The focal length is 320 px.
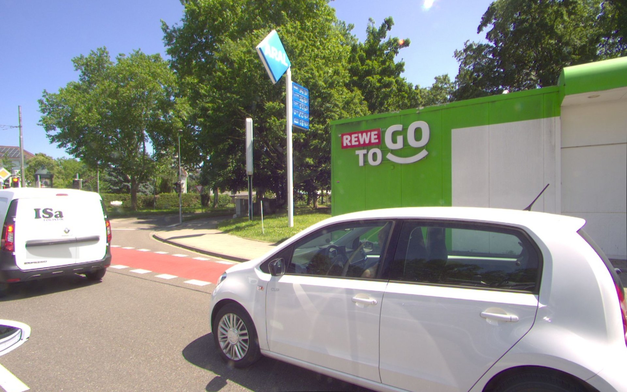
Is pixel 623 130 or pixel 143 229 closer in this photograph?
pixel 623 130

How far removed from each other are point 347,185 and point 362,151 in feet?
3.73

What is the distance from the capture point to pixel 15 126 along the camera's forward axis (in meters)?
31.6

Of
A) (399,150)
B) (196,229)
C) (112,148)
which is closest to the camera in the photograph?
(399,150)

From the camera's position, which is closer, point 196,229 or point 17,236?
point 17,236

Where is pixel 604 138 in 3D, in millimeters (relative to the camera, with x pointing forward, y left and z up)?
(6939, -6295, 1327)

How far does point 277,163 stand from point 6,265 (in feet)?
68.8

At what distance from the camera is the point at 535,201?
7.43m

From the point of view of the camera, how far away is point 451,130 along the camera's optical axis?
27.5 feet

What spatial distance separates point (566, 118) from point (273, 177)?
21.8m

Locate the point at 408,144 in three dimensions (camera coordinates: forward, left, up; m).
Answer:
(9.00, -2.65, 1.54)

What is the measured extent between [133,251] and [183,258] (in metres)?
2.52

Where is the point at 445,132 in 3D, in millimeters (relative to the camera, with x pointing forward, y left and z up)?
(8439, -3476, 1765)

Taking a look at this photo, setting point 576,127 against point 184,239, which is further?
point 184,239

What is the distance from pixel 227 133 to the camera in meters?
22.6

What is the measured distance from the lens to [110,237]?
6.38 metres

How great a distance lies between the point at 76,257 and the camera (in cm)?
574

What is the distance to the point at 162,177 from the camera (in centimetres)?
7683

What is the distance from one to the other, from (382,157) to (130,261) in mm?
7443

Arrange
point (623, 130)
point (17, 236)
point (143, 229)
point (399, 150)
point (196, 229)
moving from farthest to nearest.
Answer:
point (143, 229)
point (196, 229)
point (399, 150)
point (623, 130)
point (17, 236)

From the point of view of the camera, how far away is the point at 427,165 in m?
8.69

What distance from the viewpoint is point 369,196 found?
31.6ft

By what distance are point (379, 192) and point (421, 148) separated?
1674 mm
